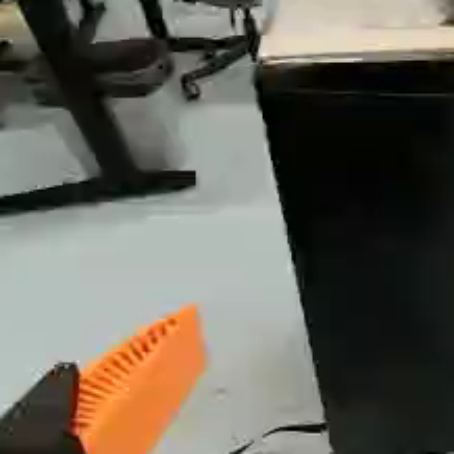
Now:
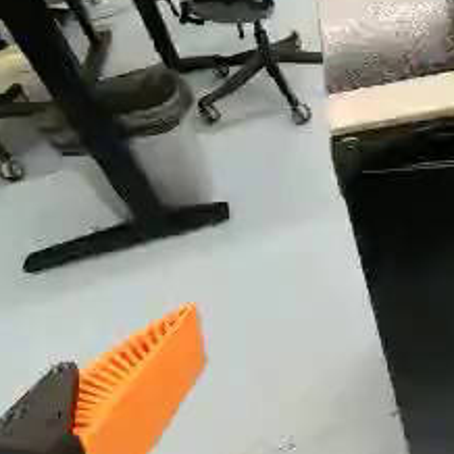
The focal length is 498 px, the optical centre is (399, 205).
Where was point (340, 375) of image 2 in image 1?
[277, 334]
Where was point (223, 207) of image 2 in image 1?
[191, 175]
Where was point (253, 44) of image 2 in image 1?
[241, 30]
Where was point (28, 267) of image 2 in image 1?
out of view
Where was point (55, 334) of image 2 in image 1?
[11, 272]
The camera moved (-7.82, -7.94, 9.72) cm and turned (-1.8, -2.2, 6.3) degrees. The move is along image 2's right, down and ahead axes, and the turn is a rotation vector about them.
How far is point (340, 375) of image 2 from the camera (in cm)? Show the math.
Match in image 1: (277, 334)
Lens distortion: small
Corrected for the turn = (277, 334) rotated by (1.8, 2.2, -6.3) degrees = (312, 328)
Disparity in y = 328 - 375 = -47 px
Pixels from centre = 328 - 205 = 123 px
Depth = (focal length × move down - pixels from centre × move ahead) / disparity = (498 × (-7.94) - 123 × 9.72) / (-47) = (-3954.12 - 1195.56) / (-47) = -5149.68 / (-47) = 109.6 cm
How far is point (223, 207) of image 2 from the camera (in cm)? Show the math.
Match in image 1: (191, 175)
Lens distortion: small
Corrected for the turn = (191, 175) rotated by (1.8, 2.2, -6.3) degrees = (210, 182)
Disparity in y = 182 - 207 = -25 px
Pixels from centre = 182 - 205 = -23 px
Depth = (focal length × move down - pixels from centre × move ahead) / disparity = (498 × (-7.94) - (-23) × 9.72) / (-25) = (-3954.12 - (-223.56)) / (-25) = -3730.56 / (-25) = 149.2 cm
